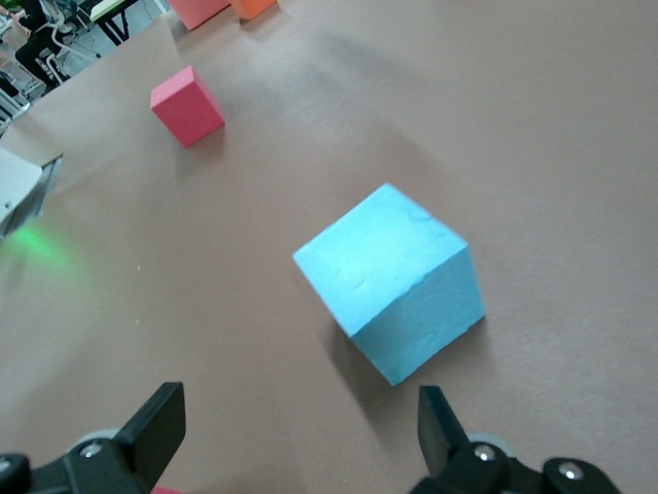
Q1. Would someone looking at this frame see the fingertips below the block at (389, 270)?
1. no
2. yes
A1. 2

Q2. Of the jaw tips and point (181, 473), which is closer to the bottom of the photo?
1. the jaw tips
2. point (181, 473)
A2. 2

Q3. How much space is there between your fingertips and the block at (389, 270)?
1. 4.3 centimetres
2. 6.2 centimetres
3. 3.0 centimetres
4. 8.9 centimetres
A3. 2

